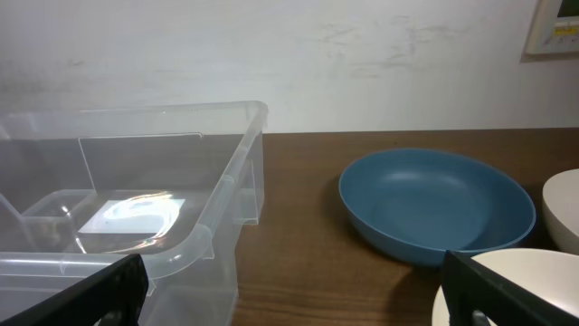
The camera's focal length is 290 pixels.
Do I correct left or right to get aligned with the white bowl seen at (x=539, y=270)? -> Right, no doubt.
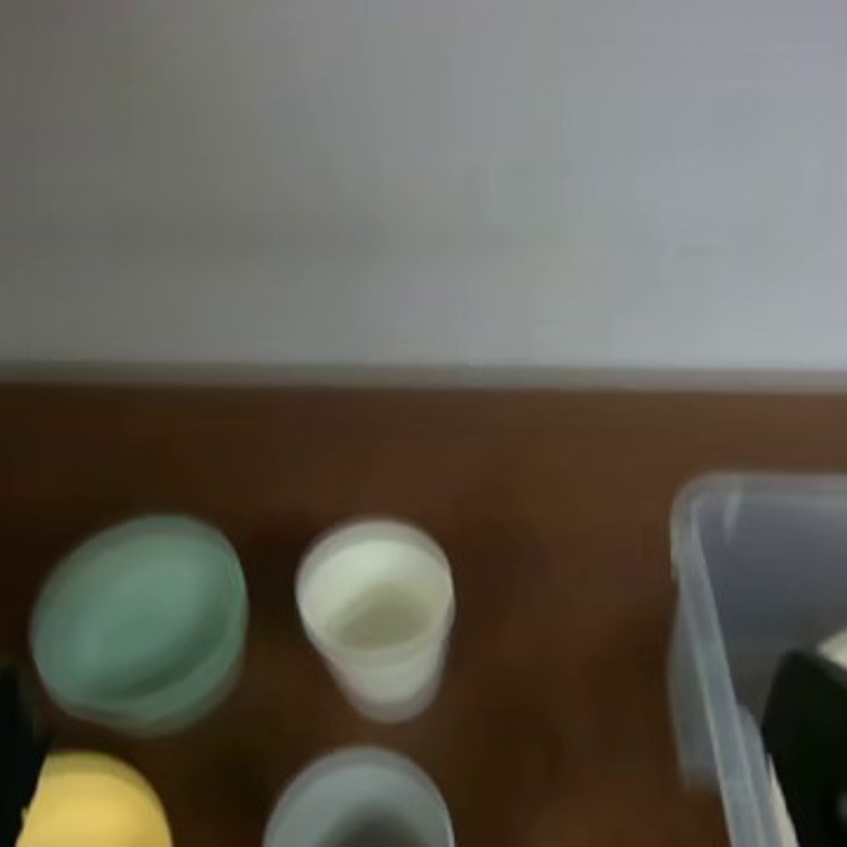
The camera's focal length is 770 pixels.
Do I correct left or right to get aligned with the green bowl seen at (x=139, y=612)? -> Left, no doubt.
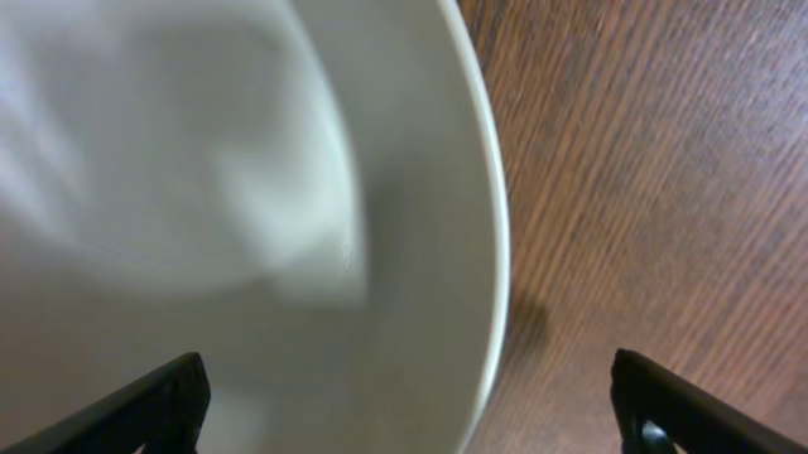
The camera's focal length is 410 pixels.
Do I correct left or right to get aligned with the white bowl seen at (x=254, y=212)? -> Left, no doubt.
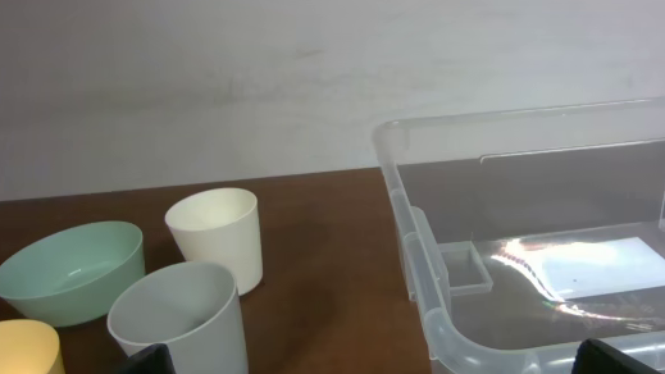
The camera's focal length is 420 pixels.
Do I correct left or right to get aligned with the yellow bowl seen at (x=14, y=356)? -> Left, no doubt.
